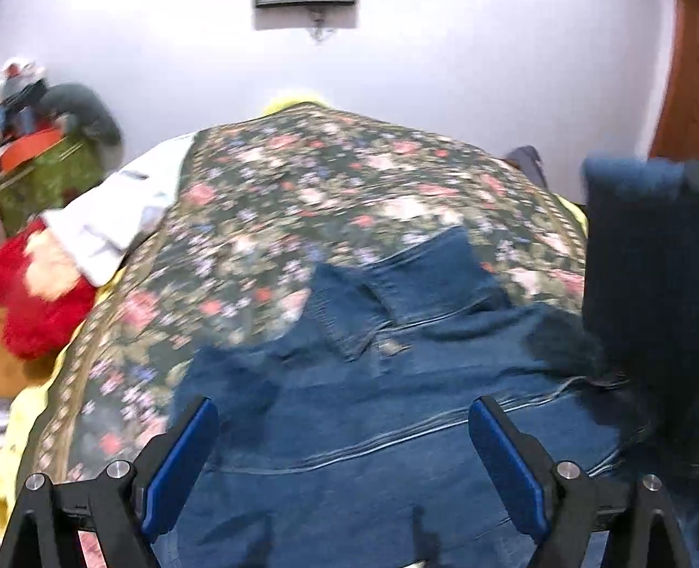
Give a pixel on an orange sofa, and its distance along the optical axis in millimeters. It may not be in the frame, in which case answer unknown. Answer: unknown
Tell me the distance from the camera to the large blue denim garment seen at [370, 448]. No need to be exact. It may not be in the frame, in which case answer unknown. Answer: 245 mm
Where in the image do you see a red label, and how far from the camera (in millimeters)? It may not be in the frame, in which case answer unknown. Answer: unknown
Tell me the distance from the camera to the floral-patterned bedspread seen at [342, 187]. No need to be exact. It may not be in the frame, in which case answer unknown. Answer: 598 mm
